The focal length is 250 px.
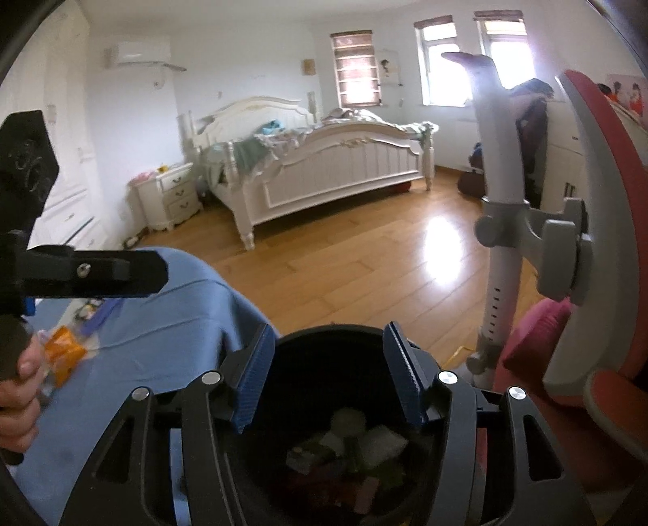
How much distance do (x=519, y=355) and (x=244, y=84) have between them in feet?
12.664

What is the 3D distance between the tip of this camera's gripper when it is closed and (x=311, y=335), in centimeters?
21.2

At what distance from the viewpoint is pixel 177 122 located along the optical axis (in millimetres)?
2395

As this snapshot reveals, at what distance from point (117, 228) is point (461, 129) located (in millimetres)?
4122

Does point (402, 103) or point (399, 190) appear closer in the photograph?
point (399, 190)

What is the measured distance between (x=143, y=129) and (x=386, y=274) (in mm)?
2996

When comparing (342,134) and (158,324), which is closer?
(158,324)

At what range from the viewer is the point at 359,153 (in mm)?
1747

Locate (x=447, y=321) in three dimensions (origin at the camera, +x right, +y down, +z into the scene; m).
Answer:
(0.475, 0.204, 0.890)

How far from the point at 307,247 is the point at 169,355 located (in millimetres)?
1378

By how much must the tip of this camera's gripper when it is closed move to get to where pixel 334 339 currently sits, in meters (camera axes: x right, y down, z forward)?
(0.010, 0.059, 0.205)

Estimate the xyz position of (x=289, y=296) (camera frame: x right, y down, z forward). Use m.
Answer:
(-0.169, 0.123, 1.139)

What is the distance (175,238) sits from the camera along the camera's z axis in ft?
6.636

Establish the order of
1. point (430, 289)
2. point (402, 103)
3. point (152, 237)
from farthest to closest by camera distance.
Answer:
point (402, 103) > point (152, 237) > point (430, 289)

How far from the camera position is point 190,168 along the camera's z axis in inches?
91.87

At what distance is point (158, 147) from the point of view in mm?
2240

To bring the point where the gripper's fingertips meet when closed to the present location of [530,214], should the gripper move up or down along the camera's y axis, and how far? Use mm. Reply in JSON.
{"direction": "up", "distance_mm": 123}

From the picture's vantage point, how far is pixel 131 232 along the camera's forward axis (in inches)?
82.11

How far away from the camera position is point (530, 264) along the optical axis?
110.3cm

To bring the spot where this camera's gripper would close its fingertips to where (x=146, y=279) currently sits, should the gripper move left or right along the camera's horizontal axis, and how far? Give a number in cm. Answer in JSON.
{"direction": "left", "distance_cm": 8.2}

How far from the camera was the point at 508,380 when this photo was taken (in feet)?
0.885

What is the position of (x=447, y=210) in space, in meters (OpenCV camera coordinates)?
(0.994, -0.492, 1.854)

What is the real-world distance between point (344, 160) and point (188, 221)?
177.2cm

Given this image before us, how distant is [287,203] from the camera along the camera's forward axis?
1612 mm

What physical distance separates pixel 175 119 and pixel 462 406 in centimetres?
361.8

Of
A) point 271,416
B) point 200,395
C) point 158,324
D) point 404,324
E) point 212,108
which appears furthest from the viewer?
point 212,108

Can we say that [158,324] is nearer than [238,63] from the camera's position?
Yes
